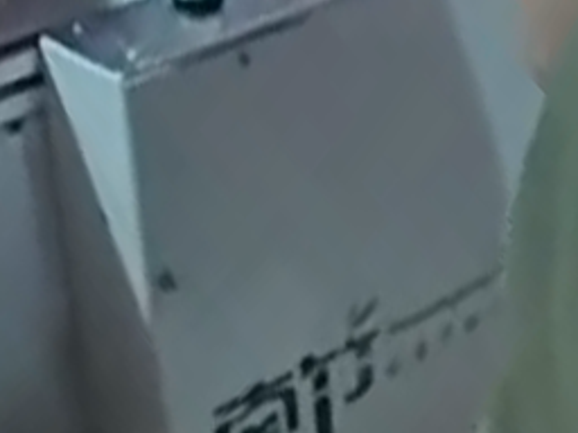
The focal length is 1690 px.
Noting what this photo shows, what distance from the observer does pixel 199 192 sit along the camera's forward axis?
2.962ft

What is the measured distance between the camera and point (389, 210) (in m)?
1.017

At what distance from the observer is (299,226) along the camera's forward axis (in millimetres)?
969

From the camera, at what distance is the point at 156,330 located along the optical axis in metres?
0.905

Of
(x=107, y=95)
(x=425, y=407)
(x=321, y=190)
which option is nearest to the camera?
(x=107, y=95)

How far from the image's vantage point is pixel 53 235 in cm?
93.2

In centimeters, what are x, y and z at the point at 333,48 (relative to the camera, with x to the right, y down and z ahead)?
(2.5, -9.5, 95.8)

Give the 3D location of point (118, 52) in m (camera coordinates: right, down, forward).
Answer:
(-0.086, -0.083, 0.859)

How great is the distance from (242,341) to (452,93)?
0.211 meters

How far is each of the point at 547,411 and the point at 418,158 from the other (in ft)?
2.273

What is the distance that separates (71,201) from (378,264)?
0.664ft

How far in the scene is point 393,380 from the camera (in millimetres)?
1059

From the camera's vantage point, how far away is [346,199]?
99.0 cm

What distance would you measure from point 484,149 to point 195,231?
0.240 m

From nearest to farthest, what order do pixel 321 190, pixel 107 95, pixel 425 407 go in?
pixel 107 95 < pixel 321 190 < pixel 425 407

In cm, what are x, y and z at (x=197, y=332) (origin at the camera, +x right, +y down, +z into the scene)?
(-5.0, 6.4, 92.6)

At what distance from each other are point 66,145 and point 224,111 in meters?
0.092

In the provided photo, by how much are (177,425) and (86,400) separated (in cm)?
6.2

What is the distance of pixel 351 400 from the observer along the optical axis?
1.035 meters

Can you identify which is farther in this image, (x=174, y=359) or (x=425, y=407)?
(x=425, y=407)

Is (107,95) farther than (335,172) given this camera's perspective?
No

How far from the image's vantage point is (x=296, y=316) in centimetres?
98.3
